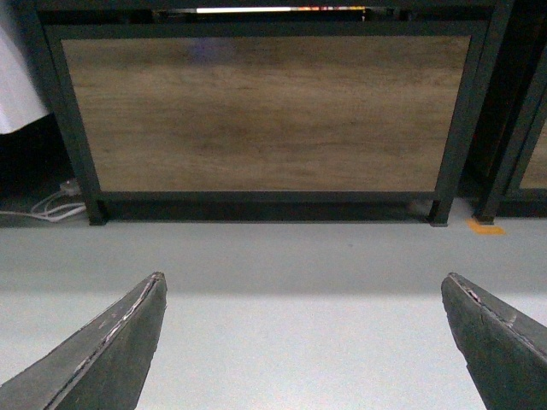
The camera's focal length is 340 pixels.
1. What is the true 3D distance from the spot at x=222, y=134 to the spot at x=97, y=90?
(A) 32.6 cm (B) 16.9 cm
A
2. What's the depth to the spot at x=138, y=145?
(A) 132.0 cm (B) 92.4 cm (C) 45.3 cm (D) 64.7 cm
B
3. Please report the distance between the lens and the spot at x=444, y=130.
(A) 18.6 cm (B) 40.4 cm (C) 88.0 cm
C
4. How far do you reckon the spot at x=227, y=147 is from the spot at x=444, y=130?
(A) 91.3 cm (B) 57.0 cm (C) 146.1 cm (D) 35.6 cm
B
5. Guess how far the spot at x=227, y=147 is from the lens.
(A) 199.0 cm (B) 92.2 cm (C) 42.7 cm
B
